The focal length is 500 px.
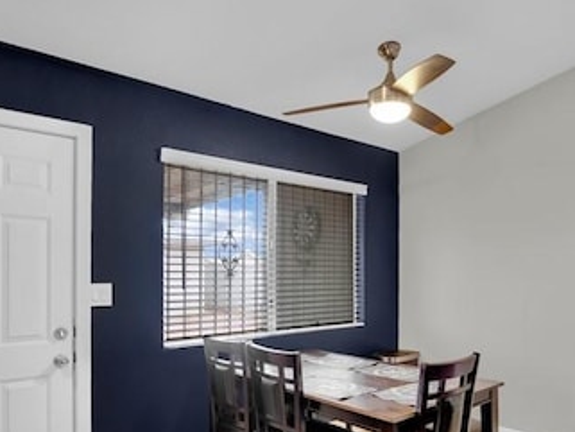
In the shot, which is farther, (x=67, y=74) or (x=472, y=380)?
(x=67, y=74)

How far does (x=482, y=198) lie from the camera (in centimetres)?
380

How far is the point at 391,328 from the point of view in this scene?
4324 millimetres

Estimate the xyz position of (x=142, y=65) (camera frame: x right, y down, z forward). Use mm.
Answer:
(-775, -798, 2936)

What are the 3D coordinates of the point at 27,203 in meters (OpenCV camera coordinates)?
(-1.28, -0.04, 2.63)

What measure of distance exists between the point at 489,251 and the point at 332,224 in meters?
1.26

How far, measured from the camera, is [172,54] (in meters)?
2.86

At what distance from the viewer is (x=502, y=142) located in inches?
146

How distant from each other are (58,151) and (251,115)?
129 centimetres

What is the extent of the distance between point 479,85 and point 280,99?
53.8 inches

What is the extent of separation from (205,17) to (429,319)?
287 cm

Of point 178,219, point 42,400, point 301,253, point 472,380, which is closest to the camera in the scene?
point 472,380

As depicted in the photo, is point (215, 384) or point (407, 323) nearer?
point (215, 384)

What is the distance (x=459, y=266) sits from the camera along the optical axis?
12.8ft

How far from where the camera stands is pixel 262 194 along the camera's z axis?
143 inches

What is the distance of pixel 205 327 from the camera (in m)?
3.25

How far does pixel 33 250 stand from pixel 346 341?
7.80 ft

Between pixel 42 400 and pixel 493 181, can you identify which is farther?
pixel 493 181

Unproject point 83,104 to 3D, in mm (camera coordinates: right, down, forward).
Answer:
(-1076, -571, 2879)

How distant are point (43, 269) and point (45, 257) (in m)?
0.06

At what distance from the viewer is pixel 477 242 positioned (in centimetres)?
380

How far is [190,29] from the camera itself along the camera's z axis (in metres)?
2.67

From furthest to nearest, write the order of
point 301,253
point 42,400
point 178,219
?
point 301,253 → point 178,219 → point 42,400
